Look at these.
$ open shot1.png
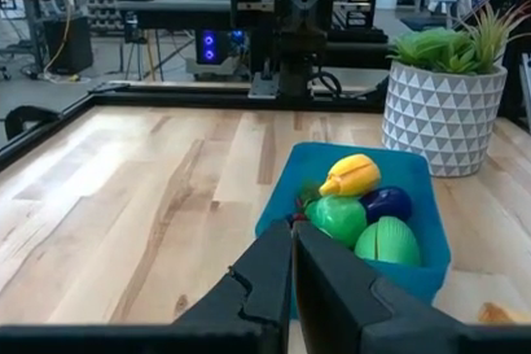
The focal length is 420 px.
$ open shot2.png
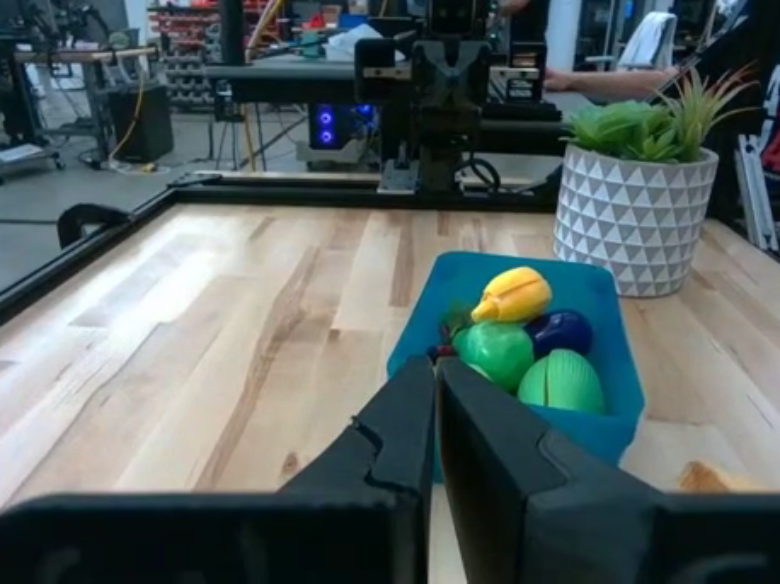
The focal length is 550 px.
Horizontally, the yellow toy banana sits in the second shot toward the right.
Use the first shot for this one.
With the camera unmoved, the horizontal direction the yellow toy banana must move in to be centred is left.
